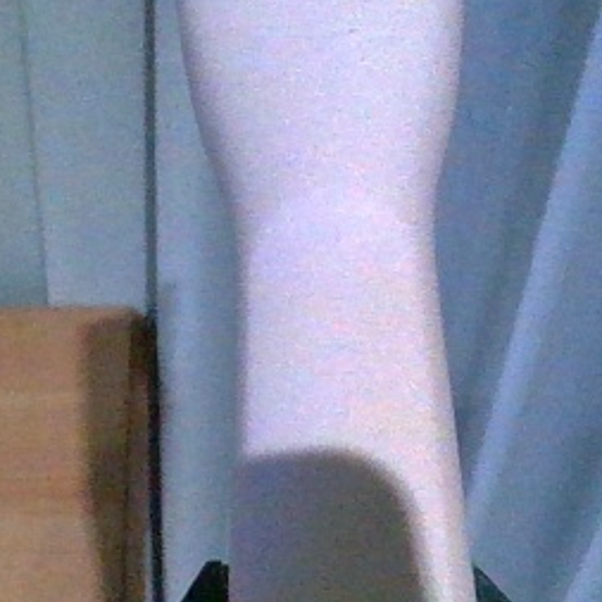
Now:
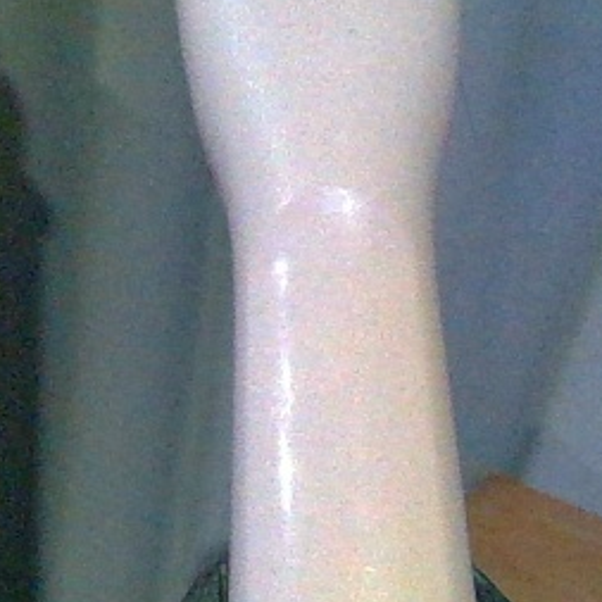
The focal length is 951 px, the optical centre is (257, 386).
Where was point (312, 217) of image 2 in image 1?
moved
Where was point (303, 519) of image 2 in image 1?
moved
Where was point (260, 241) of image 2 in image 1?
moved
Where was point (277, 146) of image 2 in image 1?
moved
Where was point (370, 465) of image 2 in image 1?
moved
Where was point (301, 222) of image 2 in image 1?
moved
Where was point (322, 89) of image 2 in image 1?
moved
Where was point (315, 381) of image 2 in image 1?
moved
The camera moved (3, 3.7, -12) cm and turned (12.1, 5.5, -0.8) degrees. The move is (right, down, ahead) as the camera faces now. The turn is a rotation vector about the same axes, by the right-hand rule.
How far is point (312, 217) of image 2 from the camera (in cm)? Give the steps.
Same point in image 1: it moved, so can't triangulate
Depth: about 9.7 cm
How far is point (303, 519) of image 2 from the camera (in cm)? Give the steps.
Same point in image 1: it moved, so can't triangulate
Depth: about 8.4 cm
